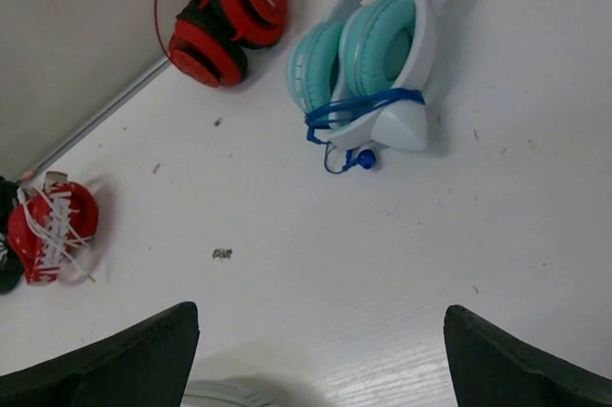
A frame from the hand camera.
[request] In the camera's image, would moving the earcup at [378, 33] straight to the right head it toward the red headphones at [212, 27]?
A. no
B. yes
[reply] A
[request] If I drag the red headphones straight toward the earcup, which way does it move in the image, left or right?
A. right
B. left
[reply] A
